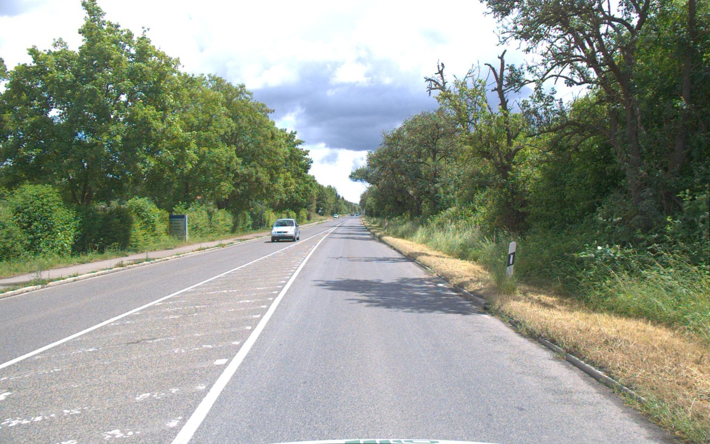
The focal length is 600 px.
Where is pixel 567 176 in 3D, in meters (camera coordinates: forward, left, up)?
(17.67, -6.11, 1.18)

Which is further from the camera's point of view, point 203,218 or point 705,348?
point 203,218

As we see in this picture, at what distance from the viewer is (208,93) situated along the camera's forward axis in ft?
151

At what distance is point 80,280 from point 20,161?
407 inches

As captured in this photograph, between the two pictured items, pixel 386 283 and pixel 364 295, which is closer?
pixel 364 295

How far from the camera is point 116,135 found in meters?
24.1

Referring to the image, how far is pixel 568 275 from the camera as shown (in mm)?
13097

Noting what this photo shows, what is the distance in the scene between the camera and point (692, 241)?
10.8 m

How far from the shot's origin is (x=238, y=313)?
9513 millimetres

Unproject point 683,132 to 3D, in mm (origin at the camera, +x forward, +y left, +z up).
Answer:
(12340, -6670, 1693)

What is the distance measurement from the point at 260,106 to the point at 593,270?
155ft

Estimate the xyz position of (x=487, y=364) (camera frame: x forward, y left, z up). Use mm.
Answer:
(6408, -1365, -1489)

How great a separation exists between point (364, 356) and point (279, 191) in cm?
5685

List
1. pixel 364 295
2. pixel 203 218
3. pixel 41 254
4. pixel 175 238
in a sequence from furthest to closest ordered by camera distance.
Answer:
pixel 203 218 > pixel 175 238 > pixel 41 254 > pixel 364 295

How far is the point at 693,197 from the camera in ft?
35.2

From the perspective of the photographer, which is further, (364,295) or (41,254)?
(41,254)

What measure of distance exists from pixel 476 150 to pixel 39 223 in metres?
15.8

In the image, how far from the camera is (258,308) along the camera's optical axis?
400 inches

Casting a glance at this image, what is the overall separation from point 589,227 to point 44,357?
1216 cm

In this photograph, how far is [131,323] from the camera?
871 centimetres

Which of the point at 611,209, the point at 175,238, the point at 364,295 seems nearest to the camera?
the point at 364,295

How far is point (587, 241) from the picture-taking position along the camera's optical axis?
13.9 m

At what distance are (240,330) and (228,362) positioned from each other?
1865 millimetres
